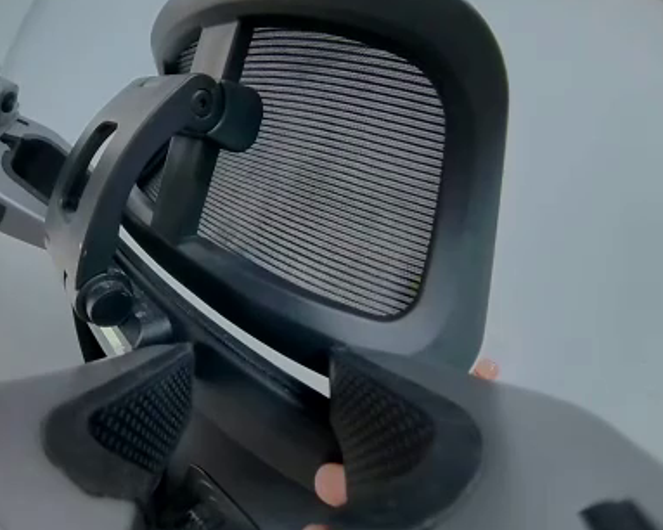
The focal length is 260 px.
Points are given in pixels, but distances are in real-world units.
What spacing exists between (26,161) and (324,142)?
0.792ft

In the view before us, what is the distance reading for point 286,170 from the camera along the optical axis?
0.350 feet

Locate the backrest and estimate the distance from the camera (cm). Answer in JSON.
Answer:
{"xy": [338, 191], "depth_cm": 10.8}

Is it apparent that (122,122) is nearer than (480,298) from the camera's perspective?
Yes

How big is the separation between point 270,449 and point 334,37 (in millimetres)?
171

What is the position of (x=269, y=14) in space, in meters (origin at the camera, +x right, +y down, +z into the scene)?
(-0.021, -0.112, 0.084)

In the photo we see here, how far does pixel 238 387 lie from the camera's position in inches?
3.66

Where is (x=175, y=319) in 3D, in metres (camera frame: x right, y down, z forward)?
(-0.062, 0.024, 0.094)

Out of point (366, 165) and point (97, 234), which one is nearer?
point (97, 234)

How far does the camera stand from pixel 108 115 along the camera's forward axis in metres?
0.07

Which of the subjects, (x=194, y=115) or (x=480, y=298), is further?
(x=480, y=298)

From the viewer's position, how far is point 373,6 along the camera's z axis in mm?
78

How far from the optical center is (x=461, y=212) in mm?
107

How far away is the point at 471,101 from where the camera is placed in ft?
0.31

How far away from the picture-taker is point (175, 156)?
9.4cm

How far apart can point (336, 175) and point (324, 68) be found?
49mm

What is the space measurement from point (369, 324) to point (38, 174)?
27.2cm

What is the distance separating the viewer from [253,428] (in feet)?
0.30
